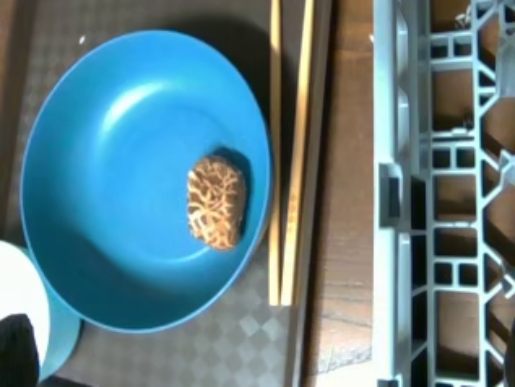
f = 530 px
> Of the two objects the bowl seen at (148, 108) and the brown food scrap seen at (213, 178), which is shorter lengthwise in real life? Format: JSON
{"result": "brown food scrap"}
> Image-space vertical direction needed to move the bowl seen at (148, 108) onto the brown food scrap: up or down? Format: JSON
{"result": "down"}
